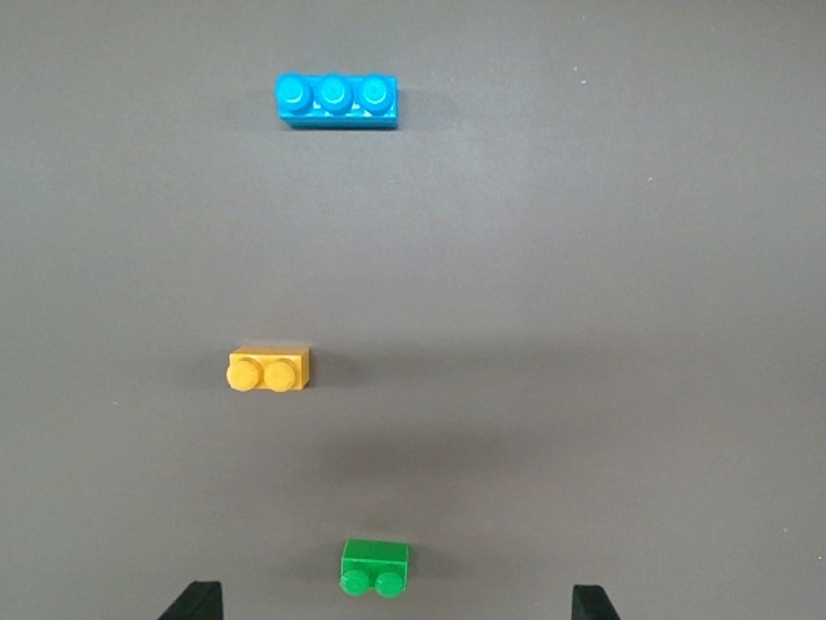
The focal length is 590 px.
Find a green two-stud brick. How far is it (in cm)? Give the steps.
Location: (375, 568)
Opposite edges: (340, 567), (408, 570)
Apparent span = sqrt((408 - 340)^2 + (570 - 567)^2) = 68 px
Real span ≈ 6.5 cm
Depth = focal length * real span / apparent span = 590 * 6.5 / 68 = 56.4 cm
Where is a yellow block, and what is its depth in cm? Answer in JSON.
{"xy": [268, 372], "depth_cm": 50.1}
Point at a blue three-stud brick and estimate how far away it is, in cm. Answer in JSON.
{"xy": [337, 100], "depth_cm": 46.1}
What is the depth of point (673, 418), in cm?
57.7
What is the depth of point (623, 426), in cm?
57.8
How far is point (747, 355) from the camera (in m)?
0.565
